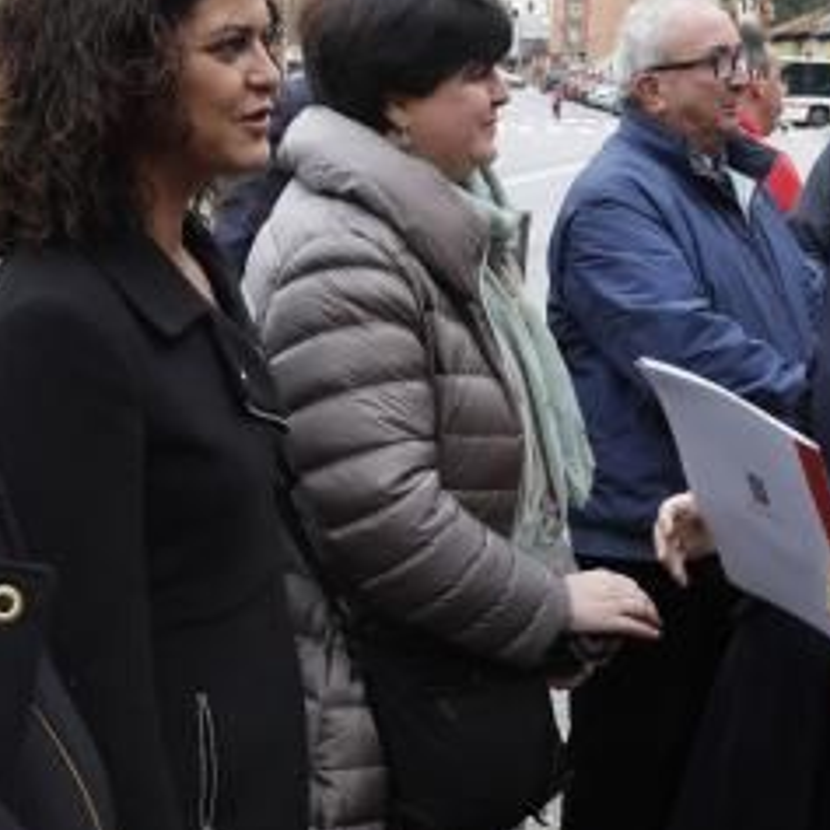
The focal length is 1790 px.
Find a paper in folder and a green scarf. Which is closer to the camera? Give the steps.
Paper in folder: at (758, 499), depth ≈ 167.4 cm
Green scarf: at (534, 379), depth ≈ 202.8 cm
Depths: 167.4 < 202.8
Closer: paper in folder
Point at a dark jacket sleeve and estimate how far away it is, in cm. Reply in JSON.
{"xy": [103, 583], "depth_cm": 147.0}
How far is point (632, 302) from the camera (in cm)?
236.0
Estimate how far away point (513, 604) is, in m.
1.84
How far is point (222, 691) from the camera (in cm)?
160.3
